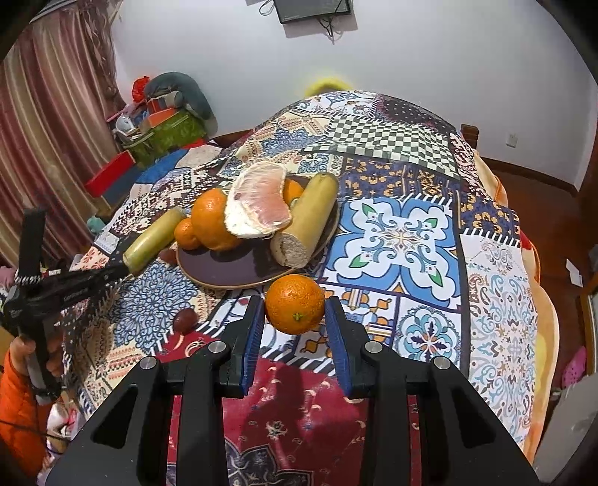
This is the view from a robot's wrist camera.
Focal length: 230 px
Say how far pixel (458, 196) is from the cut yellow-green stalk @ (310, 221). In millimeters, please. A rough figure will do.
about 194 mm
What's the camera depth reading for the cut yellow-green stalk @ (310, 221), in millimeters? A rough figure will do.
about 189 mm
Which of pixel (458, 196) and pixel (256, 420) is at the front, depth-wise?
pixel (256, 420)
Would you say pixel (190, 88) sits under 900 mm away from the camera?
nope
